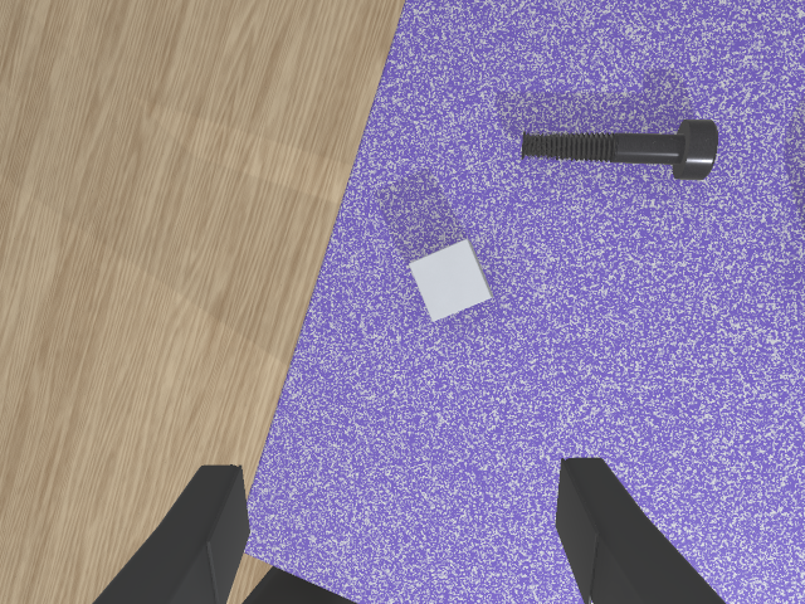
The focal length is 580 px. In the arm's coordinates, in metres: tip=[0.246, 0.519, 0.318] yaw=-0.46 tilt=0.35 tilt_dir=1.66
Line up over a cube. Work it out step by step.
Cube: pixel (450, 279)
Spot straight below the gripper: (478, 341)
Gap right in the picture ≈ -0.015 m
Gap up in the picture ≈ 0.045 m
Picture right, in the arm's axes = (cos(yaw), sin(yaw)) = (cos(-0.46), sin(-0.46)) = (0.896, -0.444)
Picture up, in the arm's axes = (-sin(yaw), cos(yaw)) = (0.444, 0.896)
Move = gap right · picture right + gap up · picture up = -0.015 · (0.896, -0.444) + 0.045 · (0.444, 0.896) = (0.007, 0.047) m
Goal = tip + move = (0.246, 0.519) + (0.007, 0.047) = (0.253, 0.566) m
Distance to move = √(0.007² + 0.047²) = 0.048 m
Already lined up (within 0.02 m)? 0.048 ≥ 0.02, so no
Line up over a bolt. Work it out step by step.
Bolt: pixel (655, 149)
Spot straight below the gripper: (478, 341)
Gap right in the picture ≈ 0.116 m
Gap up in the picture ≈ 0.127 m
Picture right, in the arm's axes = (cos(yaw), sin(yaw)) = (cos(-0.46), sin(-0.46)) = (0.896, -0.444)
Picture up, in the arm's axes = (-sin(yaw), cos(yaw)) = (0.444, 0.896)
Move = gap right · picture right + gap up · picture up = 0.116 · (0.896, -0.444) + 0.127 · (0.444, 0.896) = (0.160, 0.062) m
Goal = tip + move = (0.246, 0.519) + (0.160, 0.062) = (0.406, 0.581) m
Distance to move = √(0.160² + 0.062²) = 0.172 m
Already lined up (within 0.02 m)? 0.172 ≥ 0.02, so no
